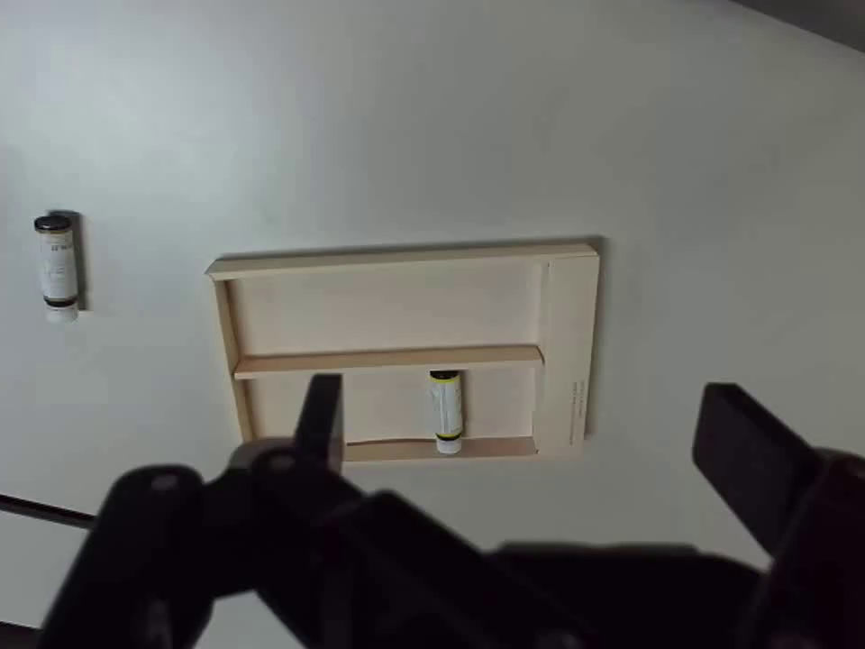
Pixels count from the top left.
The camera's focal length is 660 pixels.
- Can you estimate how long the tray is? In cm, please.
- 28.7 cm
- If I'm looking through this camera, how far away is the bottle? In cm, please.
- 53.2 cm
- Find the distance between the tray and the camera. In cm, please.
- 50.9 cm
